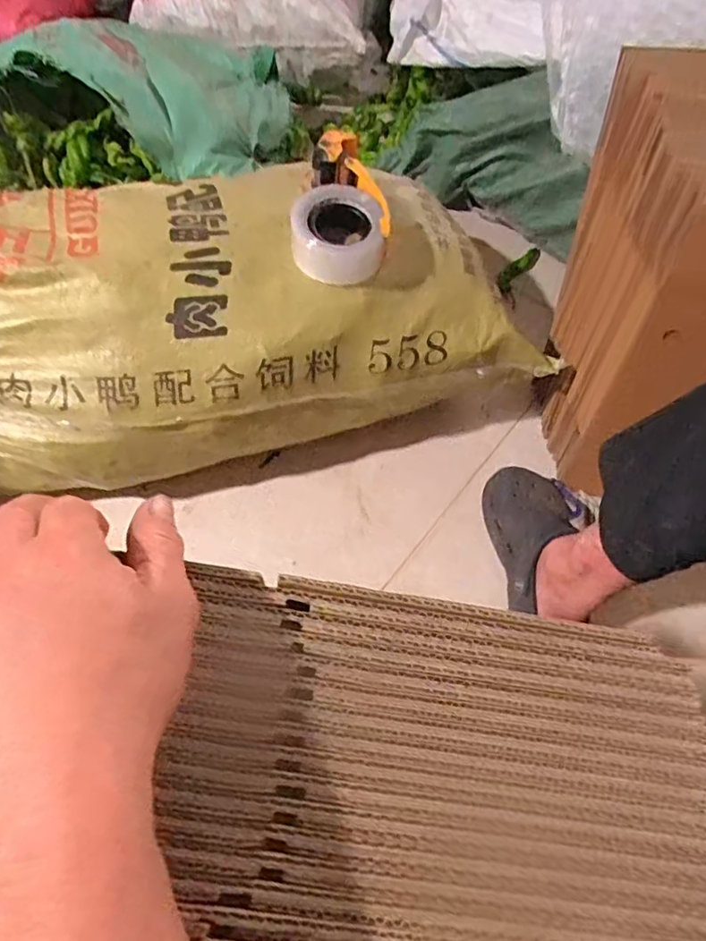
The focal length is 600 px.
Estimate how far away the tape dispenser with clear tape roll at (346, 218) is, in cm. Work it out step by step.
Edges: (339, 130), (339, 286)
Physical size ≈ 18.8 cm
Size in pixels = 286 - 130 = 156 px
Depth = focal length × physical size / size in pixels = 600 × 18.8 / 156 = 72.3 cm
